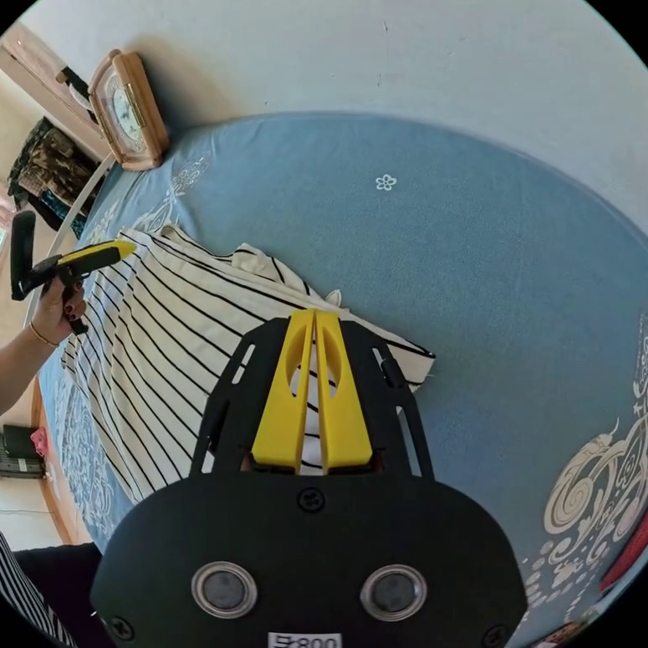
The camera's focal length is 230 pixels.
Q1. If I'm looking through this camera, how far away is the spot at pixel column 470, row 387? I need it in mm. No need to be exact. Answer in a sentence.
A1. From the lens, the spot at pixel column 470, row 387 is about 185 mm away.

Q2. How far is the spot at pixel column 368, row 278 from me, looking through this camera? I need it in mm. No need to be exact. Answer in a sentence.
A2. The camera is separated from the spot at pixel column 368, row 278 by 235 mm.

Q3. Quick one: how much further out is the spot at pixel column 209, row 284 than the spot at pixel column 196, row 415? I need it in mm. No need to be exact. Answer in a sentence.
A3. With the spot at pixel column 196, row 415 set to zero depth, the spot at pixel column 209, row 284 sits at 40 mm.

